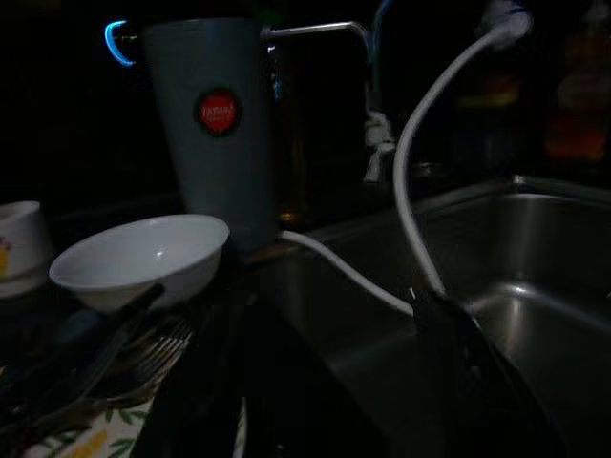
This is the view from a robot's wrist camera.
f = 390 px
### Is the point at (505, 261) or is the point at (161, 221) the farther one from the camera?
the point at (505, 261)

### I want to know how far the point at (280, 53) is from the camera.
0.431 metres

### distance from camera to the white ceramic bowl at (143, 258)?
0.390 metres

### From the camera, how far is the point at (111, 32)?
0.441 metres

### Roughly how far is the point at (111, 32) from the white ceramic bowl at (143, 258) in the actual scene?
0.270 metres

